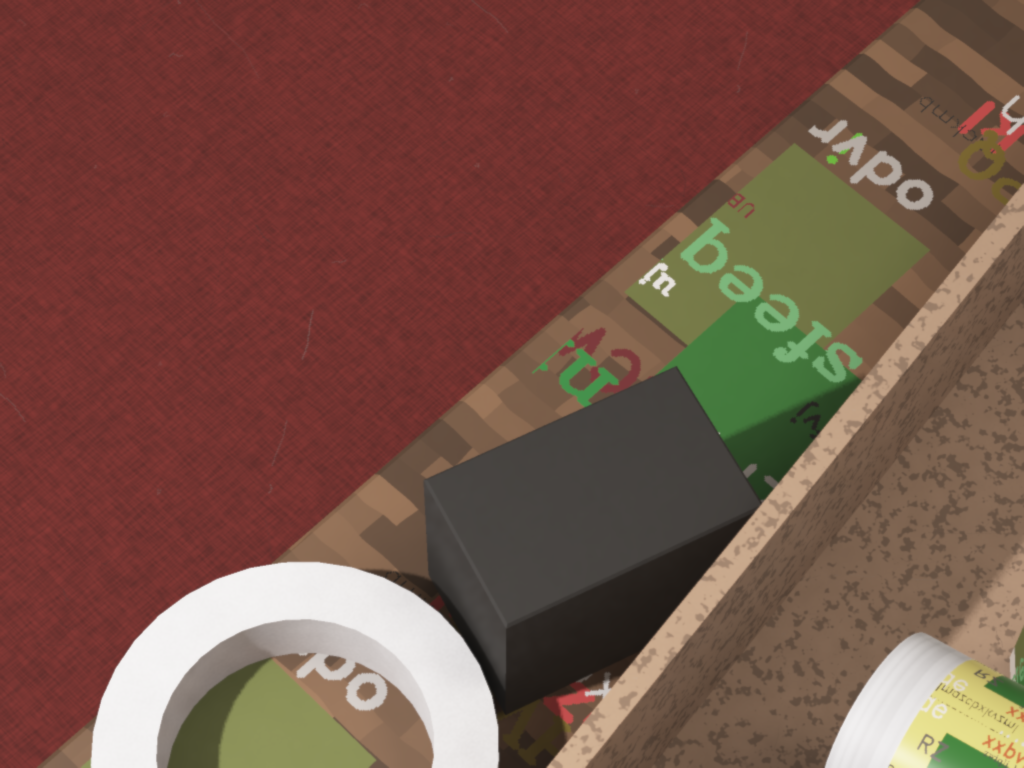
### Please tell me whether the spot at [933, 592] or the spot at [923, 713] is farther from the camera.
It's the spot at [933, 592].

### please estimate depth for the box at [583, 535]
The camera is 0.698m from the box at [583, 535].

### Please report the distance between the lens and the spot at [1001, 557].
I'd say 0.762m.

### How far is the spot at [571, 627] from where the picture was taken?
The spot at [571, 627] sits about 0.708m away.

### Depth to the spot at [305, 643], please.
It's about 0.743m away.

